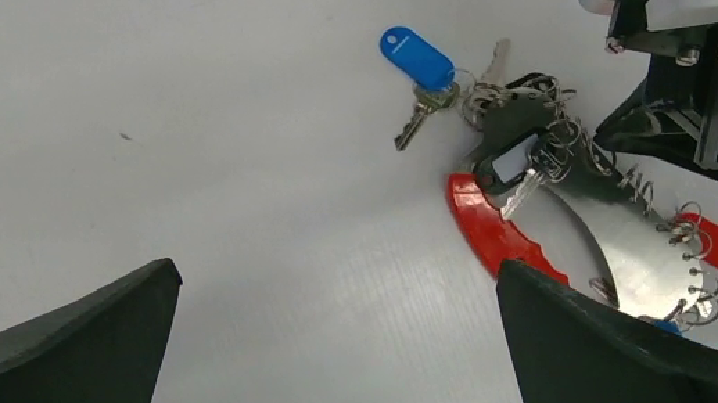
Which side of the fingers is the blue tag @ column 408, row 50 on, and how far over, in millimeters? 48 mm right
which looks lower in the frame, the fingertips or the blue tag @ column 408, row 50 the fingertips
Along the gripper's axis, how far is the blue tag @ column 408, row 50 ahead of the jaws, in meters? 0.191 m
